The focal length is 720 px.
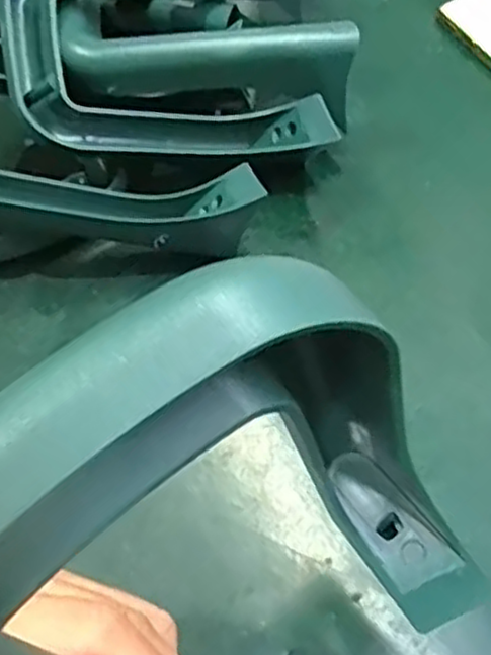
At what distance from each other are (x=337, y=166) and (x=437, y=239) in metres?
0.080

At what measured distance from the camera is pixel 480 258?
0.396 metres

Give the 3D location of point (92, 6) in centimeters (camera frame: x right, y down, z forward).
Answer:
(-8.5, -18.1, 41.6)

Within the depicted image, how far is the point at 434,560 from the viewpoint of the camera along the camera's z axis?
0.219m

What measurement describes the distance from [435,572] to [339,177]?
27.5 centimetres

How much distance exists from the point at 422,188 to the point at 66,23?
21.6cm

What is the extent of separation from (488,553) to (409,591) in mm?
116

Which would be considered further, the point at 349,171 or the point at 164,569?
the point at 349,171

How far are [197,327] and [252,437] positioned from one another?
0.242 meters

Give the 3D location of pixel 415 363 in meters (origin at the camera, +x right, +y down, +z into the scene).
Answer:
(0.087, 0.018, 0.360)

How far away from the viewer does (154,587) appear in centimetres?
31.1

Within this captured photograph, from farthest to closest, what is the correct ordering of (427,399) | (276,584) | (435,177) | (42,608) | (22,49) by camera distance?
(435,177), (22,49), (427,399), (276,584), (42,608)

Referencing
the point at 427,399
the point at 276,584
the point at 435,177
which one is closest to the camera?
the point at 276,584

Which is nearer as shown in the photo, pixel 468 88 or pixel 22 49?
pixel 22 49

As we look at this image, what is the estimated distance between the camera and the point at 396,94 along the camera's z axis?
0.465 meters

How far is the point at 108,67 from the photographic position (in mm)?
377

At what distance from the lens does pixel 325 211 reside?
423 millimetres

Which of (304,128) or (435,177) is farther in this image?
(435,177)

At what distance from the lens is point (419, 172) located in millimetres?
432

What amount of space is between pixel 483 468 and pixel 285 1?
320mm

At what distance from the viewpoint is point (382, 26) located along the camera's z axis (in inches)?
19.11

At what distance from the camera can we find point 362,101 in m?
0.460

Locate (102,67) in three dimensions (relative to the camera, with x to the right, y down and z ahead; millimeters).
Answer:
(-72, -133, 377)
